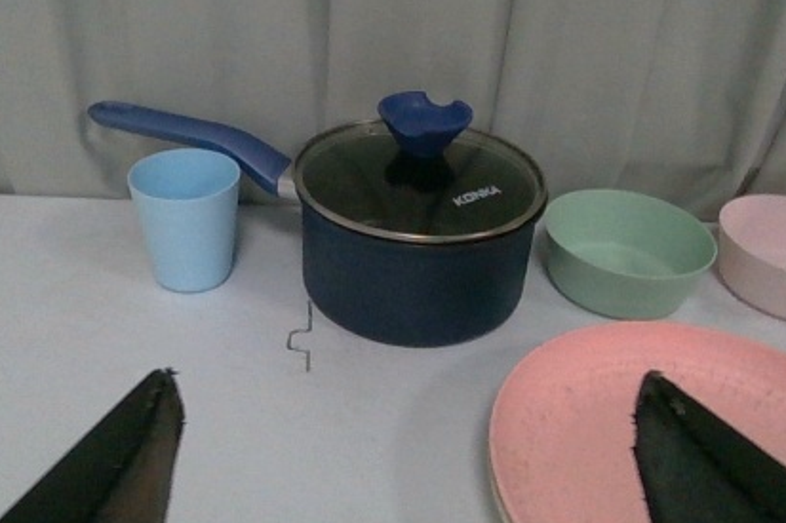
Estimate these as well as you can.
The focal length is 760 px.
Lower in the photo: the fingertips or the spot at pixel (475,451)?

The spot at pixel (475,451).

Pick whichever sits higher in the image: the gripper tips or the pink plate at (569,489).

The gripper tips.

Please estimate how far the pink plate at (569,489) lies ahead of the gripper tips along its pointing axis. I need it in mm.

188

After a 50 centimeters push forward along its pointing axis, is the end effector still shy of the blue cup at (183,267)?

No.

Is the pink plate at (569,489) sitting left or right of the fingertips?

right

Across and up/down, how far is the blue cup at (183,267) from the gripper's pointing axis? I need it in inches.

4.1 to the left, 8.9 down

